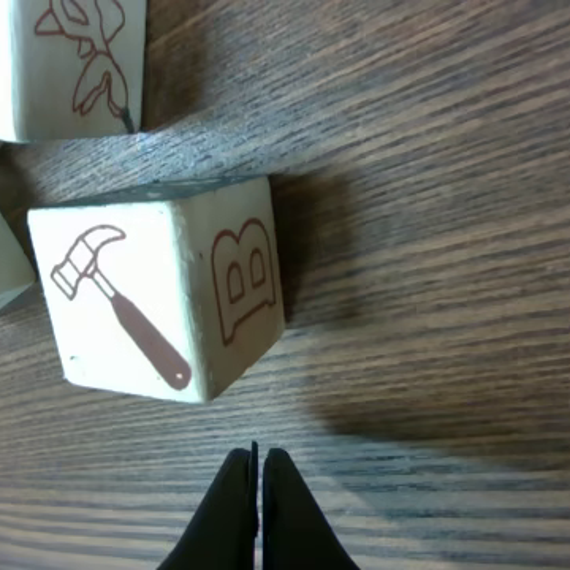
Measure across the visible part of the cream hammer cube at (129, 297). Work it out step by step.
Actual size: about 3.9 cm
Edge pixels: (48, 307), (279, 281)
Size in pixels = sqrt((279 - 48)^2 + (307 - 281)^2) = 232 px
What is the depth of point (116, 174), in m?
0.107
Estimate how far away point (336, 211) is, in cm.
8.9
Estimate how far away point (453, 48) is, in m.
0.073
